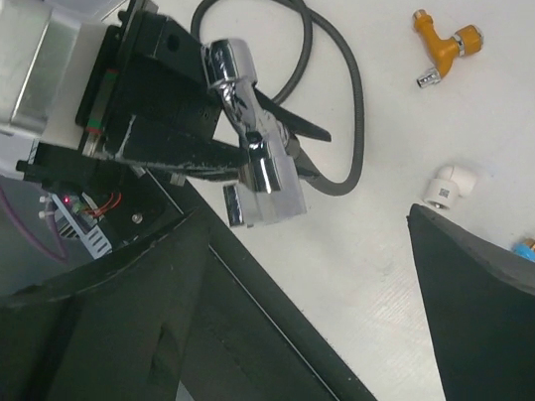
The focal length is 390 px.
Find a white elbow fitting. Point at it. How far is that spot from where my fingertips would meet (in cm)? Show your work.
Where the fingertips would meet: at (309, 213), depth ≈ 14.9 cm
White elbow fitting: at (454, 182), depth ≈ 47.8 cm
Ahead = object depth - fingertip depth = 47.8 - 14.9 = 32.9 cm
Right of the fingertips ≈ 17.6 cm
Down from the fingertips ≈ 0.0 cm
Straight-line distance = √(ahead² + right² + down²) = √(32.9² + 17.6² + 0.0²) = 37.3 cm
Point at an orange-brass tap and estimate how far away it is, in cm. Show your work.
Pixel: (467, 41)
Edge pixels: (427, 48), (482, 45)
Size in pixels = √((482 - 427)² + (48 - 45)²) = 55 px
Physical size ≈ 7.3 cm
Depth = focal length · physical size / size in pixels = 390 · 7.3 / 55 = 51.8 cm
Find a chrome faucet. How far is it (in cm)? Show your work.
Pixel: (266, 197)
Edge pixels: (232, 39), (269, 222)
Size in pixels = √((269 - 232)² + (222 - 39)²) = 187 px
Physical size ≈ 7.9 cm
Depth = focal length · physical size / size in pixels = 390 · 7.9 / 187 = 16.5 cm
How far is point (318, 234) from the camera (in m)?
0.511
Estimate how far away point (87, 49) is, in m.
0.168
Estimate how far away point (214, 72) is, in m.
0.164
